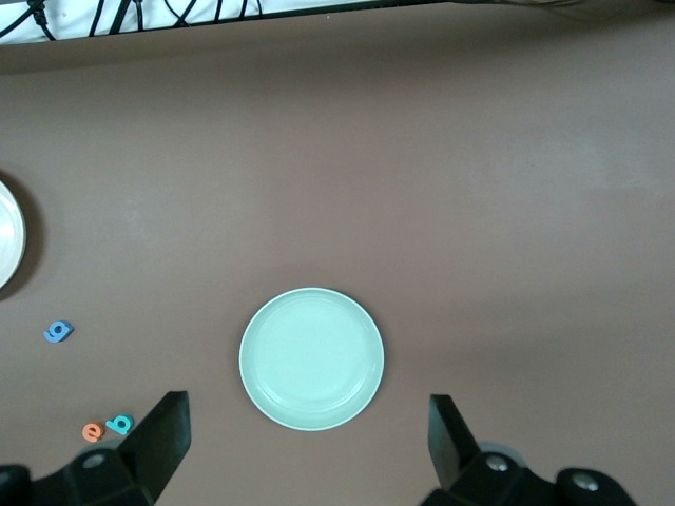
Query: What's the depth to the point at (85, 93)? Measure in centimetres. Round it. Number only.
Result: 57
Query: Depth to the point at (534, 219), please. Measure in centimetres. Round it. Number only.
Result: 59
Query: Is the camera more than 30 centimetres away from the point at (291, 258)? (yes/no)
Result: Yes.
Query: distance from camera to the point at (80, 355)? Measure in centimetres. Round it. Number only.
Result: 58
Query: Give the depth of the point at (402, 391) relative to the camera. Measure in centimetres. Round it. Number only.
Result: 59
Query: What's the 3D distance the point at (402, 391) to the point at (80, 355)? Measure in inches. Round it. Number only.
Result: 18
